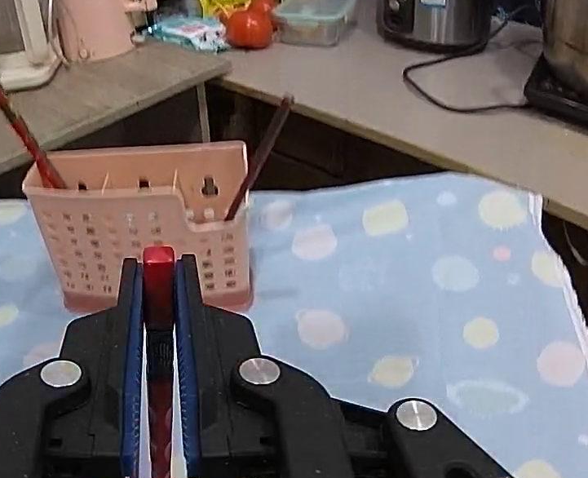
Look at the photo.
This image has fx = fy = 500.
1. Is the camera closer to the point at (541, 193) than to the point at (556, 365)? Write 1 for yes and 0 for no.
0
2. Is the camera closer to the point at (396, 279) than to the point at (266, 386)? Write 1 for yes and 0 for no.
0
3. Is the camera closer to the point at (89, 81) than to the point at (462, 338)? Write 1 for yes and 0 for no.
0
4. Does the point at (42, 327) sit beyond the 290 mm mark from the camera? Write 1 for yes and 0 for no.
1
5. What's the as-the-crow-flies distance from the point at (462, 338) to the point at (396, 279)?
I'd say 93 mm.
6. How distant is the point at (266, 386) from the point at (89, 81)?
The distance is about 827 mm.
